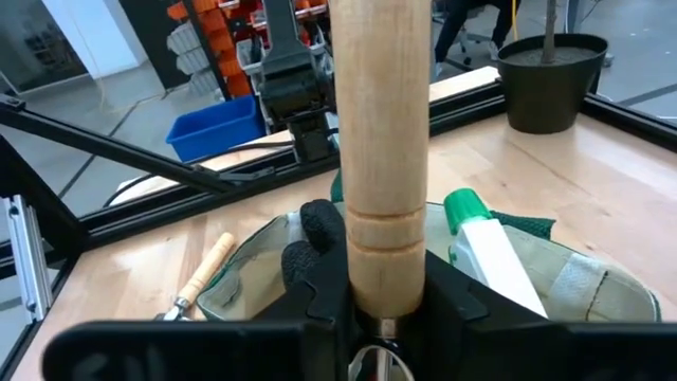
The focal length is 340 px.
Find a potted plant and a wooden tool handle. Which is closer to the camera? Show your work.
Potted plant: pixel (548, 62), depth ≈ 42.2 cm
Wooden tool handle: pixel (379, 26), depth ≈ 5.7 cm
Compare the depths: 5.7 < 42.2
Answer: wooden tool handle
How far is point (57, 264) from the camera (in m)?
0.45
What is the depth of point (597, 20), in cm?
306.9
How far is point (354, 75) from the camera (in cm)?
6.1
